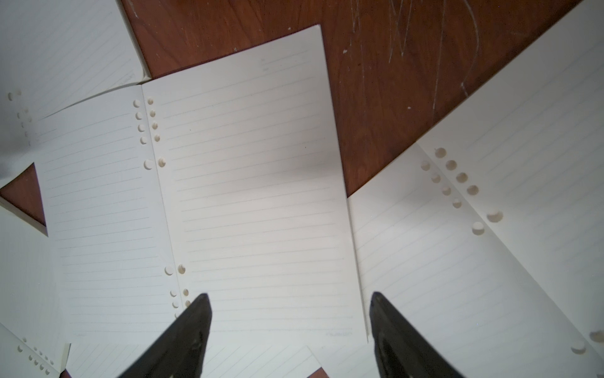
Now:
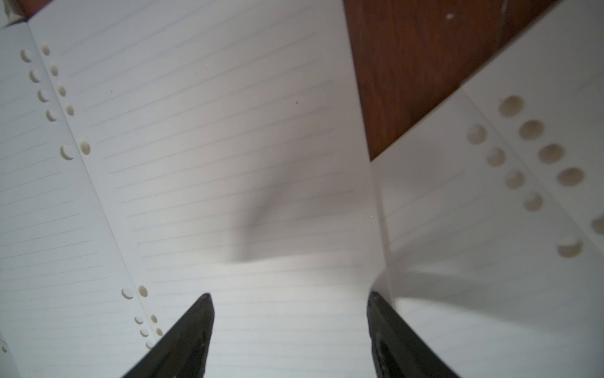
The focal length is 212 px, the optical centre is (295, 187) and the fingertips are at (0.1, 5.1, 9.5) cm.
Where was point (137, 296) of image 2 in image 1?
[175, 273]
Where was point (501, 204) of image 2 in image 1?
[440, 204]
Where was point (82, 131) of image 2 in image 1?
[162, 152]
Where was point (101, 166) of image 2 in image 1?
[170, 175]
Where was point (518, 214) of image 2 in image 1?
[449, 210]
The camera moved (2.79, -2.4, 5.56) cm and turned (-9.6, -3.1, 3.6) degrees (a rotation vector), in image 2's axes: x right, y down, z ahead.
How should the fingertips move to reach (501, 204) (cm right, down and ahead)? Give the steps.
In image 1: (440, 204)
Lens distortion: small
Corrected for the turn = (440, 204) rotated by (9.6, 3.1, -3.6) degrees = (458, 158)
Parallax in y = 158 - 204 = -46 px
Pixels from centre = 158 - 187 = -29 px
Depth = (focal length · move down - pixels from centre · move ahead) / parallax = (212 · (-2.4) - (-29) · 5.56) / (-46) = (-508.8 - (-161.24)) / (-46) = -347.56 / (-46) = 7.6 cm
Right of the camera = (x - centre x) · depth / focal length = (501 - 295) · 7.6 / 212 = 7.4 cm
Down from the camera = (y - centre y) · depth / focal length = (204 - 187) · 7.6 / 212 = 0.6 cm
Offset = (right, down, depth) - fingertips = (7.4, 0.6, 7.6) - (0.1, 5.1, 9.5) = (7.3, -4.5, -1.9) cm
Between the fingers? no
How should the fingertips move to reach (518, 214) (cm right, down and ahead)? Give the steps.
In image 1: (449, 210)
Lens distortion: small
Corrected for the turn = (449, 210) rotated by (9.6, 3.1, -3.6) degrees = (467, 164)
Parallax in x = 467 - 518 = -51 px
Pixels from centre = 467 - 295 = 172 px
Depth = (focal length · move right - pixels from centre · move ahead) / parallax = (212 · 2.79 - 172 · 5.56) / (-51) = (591.48 - 956.32) / (-51) = -364.84 / (-51) = 7.2 cm
Right of the camera = (x - centre x) · depth / focal length = (518 - 295) · 7.2 / 212 = 7.6 cm
Down from the camera = (y - centre y) · depth / focal length = (214 - 187) · 7.2 / 212 = 0.9 cm
Offset = (right, down, depth) - fingertips = (7.6, 0.9, 7.2) - (0.1, 5.1, 9.5) = (7.5, -4.2, -2.3) cm
Between the fingers? no
